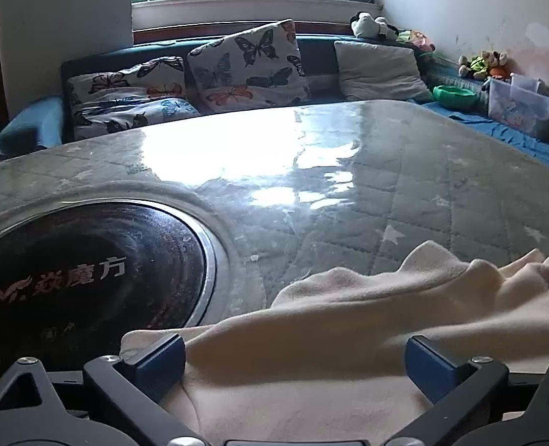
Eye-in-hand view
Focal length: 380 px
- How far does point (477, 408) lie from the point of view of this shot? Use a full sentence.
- Point (477, 408) lies at roughly 6.6cm from the camera.
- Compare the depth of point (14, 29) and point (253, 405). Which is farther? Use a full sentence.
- In this photo, of point (14, 29) and point (253, 405), the more distant one is point (14, 29).
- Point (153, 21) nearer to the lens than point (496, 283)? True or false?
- false
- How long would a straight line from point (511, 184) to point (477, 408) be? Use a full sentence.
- The real-world distance between point (511, 184) and point (477, 408) is approximately 39.3cm.
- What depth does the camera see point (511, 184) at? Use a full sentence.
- From where the picture was taken, point (511, 184) is about 37.2cm away.
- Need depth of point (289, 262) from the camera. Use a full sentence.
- By my estimate, point (289, 262) is 25.0cm from the camera.
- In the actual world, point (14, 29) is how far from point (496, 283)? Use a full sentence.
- From point (14, 29) to point (496, 283) it is 227.1cm.
